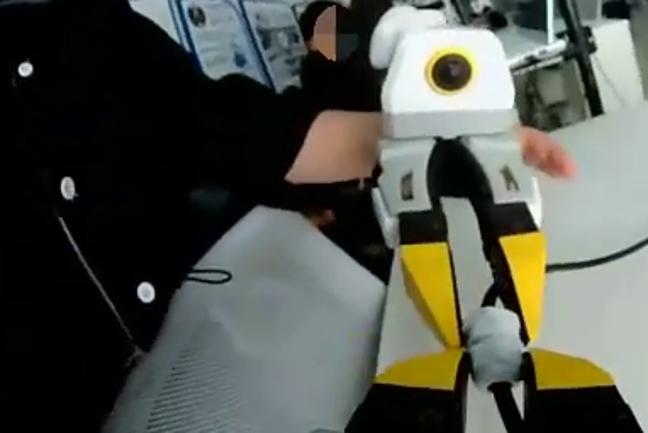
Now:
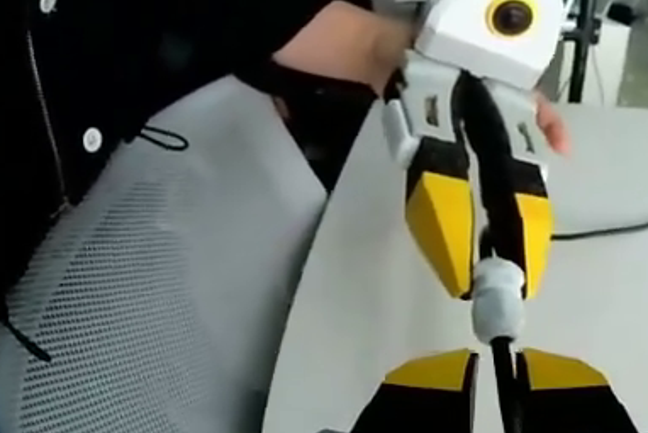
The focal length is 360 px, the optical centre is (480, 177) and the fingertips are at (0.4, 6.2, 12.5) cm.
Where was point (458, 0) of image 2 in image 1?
[399, 77]
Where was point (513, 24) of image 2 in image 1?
[455, 78]
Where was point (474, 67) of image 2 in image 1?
[443, 131]
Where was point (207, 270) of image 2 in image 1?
[285, 381]
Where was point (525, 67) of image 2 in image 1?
[489, 112]
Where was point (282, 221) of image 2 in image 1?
[348, 321]
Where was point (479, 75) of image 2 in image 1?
[452, 136]
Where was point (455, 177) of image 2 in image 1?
[434, 241]
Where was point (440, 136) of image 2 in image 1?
[416, 208]
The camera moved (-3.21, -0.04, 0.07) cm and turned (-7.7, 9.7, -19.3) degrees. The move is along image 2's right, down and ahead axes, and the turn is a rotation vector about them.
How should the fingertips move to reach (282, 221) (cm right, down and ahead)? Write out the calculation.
In image 1: (348, 321)
Lens distortion: large, but it has little effect on this depth
Without the rotation = (348, 321) rotated by (7.7, -9.7, 19.3) degrees = (245, 215)
Parallax in x = 245 - 282 = -37 px
Pixels from centre = 245 - 480 = -235 px
Depth = (focal length * move right - pixels from centre * move ahead) / parallax = (360 * (-3.21) - (-235) * 0.07) / (-37) = (-1155.6 - (-16.45)) / (-37) = -1139.15 / (-37) = 30.8 cm
Right of the camera ~ -19.1 cm
Down from the camera ~ 4.3 cm
From the fingertips = (right, down, depth) - fingertips = (-19.1, 4.3, 30.8) - (0.4, 6.2, 12.5) = (-19.5, -1.9, 18.3) cm
Between the fingers? no
